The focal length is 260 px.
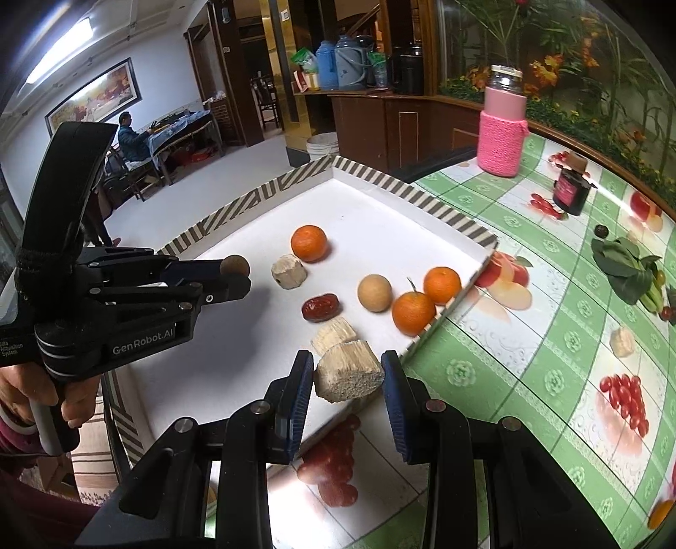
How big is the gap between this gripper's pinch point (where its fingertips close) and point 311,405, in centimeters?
5.0

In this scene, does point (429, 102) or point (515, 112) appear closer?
point (515, 112)

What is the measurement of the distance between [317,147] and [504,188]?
1.630 m

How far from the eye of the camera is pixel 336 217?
268mm

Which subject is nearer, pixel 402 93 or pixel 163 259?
pixel 163 259

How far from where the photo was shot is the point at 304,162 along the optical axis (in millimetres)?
2045

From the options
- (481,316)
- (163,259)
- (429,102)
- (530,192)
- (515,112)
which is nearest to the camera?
(163,259)

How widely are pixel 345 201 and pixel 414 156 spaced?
1272mm

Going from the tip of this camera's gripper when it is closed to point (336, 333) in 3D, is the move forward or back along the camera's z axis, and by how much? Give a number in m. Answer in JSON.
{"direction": "forward", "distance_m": 0.028}

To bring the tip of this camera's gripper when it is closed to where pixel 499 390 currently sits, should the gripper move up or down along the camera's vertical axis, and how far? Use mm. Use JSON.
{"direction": "down", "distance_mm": 33}

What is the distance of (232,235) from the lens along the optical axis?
262 millimetres

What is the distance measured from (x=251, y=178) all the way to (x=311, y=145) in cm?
84.7

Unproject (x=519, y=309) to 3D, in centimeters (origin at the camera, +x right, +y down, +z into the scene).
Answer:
(14.9, 1.6, 18.7)

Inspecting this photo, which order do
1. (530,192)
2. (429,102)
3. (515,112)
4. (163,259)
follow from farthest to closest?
(429,102) > (530,192) > (515,112) > (163,259)

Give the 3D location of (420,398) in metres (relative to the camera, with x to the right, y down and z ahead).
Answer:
(0.027, 0.038, 0.083)

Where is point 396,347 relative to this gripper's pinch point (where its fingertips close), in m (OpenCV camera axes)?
(0.035, 0.003, 0.047)

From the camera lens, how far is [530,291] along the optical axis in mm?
196

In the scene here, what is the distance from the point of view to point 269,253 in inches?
9.57

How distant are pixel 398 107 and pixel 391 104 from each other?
0.041 meters

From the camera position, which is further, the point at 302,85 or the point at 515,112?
the point at 302,85

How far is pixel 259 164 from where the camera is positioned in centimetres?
242.2

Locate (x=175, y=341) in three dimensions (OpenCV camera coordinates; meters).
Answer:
(-0.081, 0.024, 0.103)

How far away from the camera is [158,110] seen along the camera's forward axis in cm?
259.4

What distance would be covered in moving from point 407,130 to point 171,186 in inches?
115.03

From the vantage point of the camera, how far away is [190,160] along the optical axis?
296.8 cm

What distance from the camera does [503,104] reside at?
0.820ft

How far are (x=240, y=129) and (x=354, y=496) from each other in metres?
3.837
